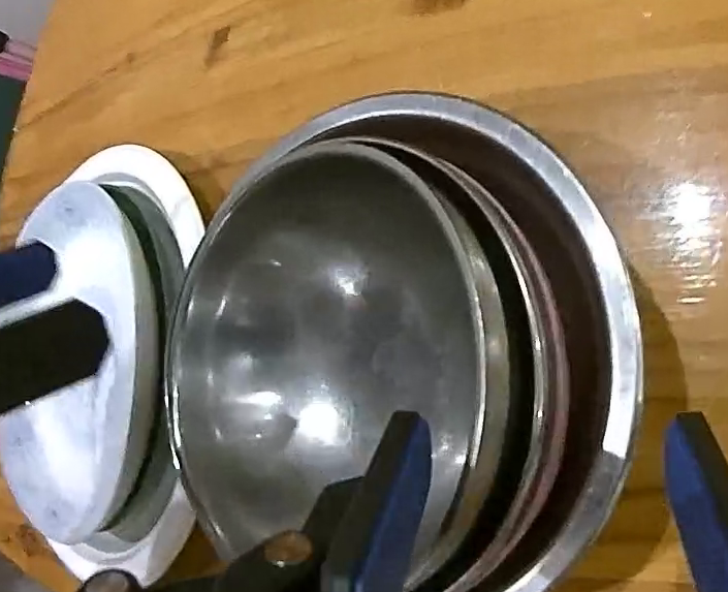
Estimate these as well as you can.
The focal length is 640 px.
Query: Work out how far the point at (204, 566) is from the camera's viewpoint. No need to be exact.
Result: about 10 inches
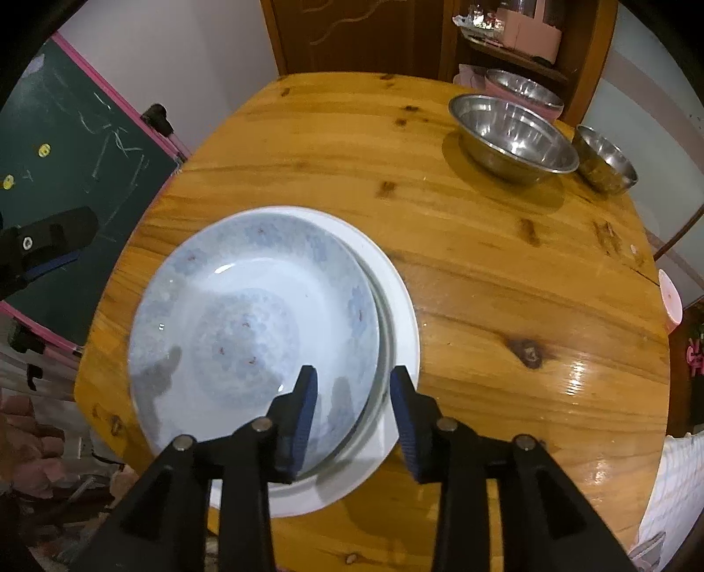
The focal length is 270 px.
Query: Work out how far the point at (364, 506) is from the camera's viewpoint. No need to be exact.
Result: about 5 inches
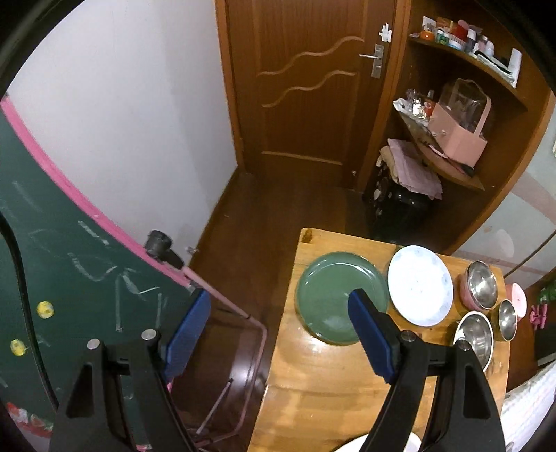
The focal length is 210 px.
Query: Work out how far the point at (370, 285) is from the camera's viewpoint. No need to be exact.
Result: about 15 inches
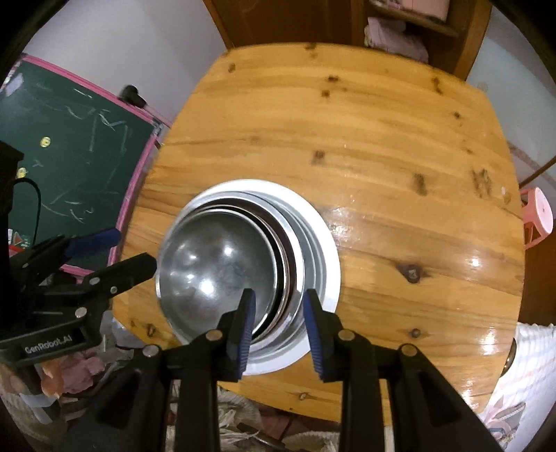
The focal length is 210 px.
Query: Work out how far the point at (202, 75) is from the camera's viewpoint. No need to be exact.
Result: about 37 inches
